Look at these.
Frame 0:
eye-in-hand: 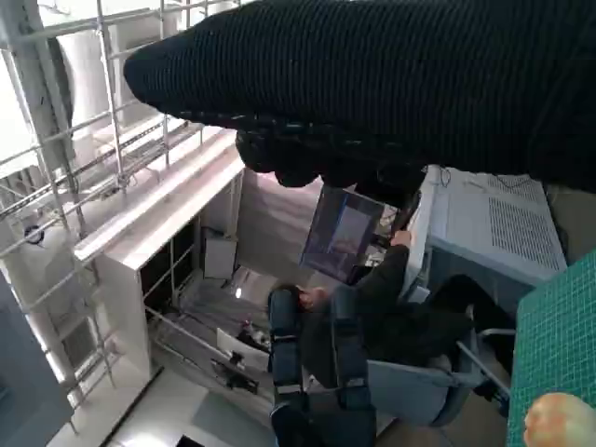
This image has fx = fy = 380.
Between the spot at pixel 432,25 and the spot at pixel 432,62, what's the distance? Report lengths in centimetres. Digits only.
0.6
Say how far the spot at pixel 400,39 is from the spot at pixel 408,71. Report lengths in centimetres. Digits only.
0.6
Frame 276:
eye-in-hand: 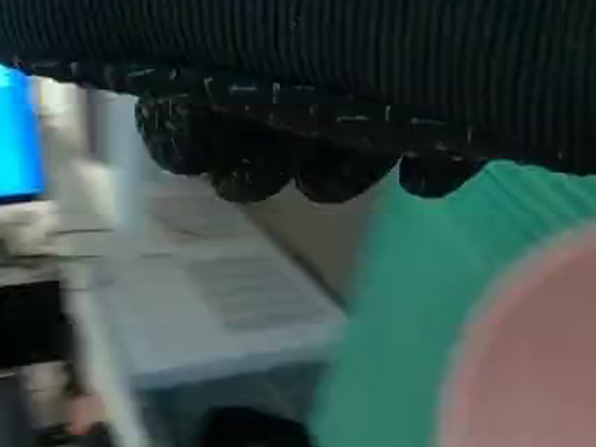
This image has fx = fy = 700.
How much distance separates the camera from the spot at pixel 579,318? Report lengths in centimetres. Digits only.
22.2
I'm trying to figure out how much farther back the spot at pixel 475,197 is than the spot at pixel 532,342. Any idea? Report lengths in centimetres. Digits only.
16.1
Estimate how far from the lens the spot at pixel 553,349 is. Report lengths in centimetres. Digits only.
23.1
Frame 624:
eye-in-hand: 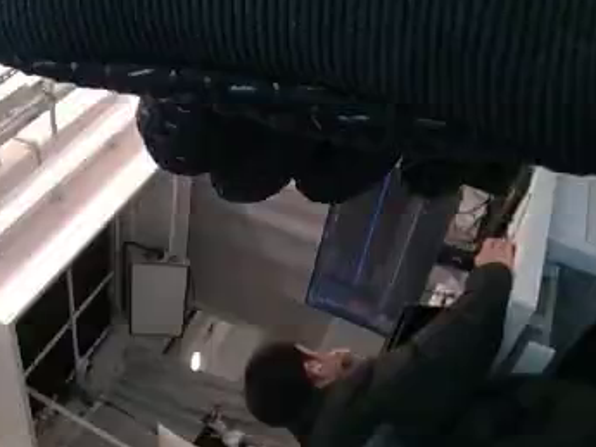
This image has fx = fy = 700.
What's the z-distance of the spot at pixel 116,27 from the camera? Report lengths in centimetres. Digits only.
7.6
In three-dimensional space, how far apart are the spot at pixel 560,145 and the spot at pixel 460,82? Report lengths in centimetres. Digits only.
1.1
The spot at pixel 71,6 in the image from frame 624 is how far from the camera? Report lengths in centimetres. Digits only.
7.6
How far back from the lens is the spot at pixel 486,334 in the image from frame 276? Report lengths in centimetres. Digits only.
23.2
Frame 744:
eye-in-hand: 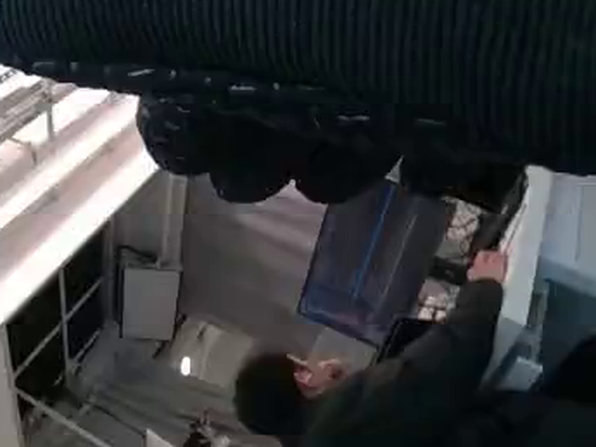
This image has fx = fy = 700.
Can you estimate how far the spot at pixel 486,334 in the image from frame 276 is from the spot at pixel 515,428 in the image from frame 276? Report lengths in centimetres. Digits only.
3.9
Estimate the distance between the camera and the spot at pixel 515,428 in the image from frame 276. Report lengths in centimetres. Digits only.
24.3
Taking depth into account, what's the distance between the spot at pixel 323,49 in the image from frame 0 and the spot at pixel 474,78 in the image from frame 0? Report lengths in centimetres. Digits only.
2.6
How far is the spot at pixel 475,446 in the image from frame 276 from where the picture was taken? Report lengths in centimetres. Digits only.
24.6
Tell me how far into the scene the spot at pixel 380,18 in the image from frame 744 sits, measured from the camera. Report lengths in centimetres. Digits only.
6.6
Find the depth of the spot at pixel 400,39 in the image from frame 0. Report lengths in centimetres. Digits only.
6.2
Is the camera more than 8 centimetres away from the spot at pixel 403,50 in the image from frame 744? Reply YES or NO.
NO
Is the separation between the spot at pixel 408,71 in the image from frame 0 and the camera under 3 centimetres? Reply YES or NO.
NO
